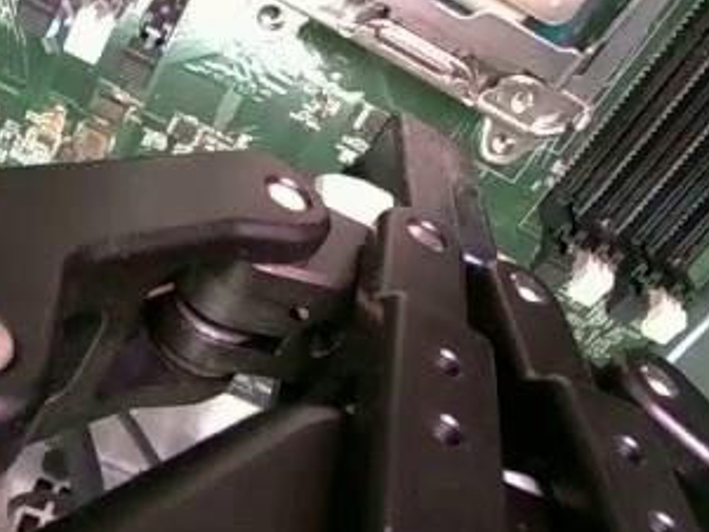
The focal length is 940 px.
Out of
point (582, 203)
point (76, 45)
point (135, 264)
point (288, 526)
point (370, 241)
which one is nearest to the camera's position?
point (288, 526)

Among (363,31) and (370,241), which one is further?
(363,31)

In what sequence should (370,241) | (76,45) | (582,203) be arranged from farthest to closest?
1. (582,203)
2. (76,45)
3. (370,241)

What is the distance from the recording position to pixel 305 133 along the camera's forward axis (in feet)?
0.667

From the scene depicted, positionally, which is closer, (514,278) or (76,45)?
(514,278)

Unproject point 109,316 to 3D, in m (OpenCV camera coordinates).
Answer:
(-0.027, 0.006, 0.103)

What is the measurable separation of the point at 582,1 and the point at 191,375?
10.9cm

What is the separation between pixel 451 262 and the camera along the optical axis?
12.3 cm

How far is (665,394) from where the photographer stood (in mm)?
122

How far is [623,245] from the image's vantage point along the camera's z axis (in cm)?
20.9

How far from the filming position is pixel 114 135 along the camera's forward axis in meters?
0.205

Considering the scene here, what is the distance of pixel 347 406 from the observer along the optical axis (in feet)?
0.321

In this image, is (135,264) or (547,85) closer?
(135,264)

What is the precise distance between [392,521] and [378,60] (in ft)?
0.447

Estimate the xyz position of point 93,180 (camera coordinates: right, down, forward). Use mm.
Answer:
(-28, -9, 101)

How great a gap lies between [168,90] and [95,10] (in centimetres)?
2.9

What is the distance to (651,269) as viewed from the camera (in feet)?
0.685

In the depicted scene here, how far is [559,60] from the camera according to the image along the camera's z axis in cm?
18.7

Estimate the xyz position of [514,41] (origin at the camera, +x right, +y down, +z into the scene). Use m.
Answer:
(0.032, -0.045, 0.184)

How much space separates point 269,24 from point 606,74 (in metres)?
0.070

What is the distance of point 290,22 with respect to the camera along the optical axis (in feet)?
0.618

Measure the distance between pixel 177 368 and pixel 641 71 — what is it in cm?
12.3

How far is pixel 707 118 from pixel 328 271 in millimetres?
116
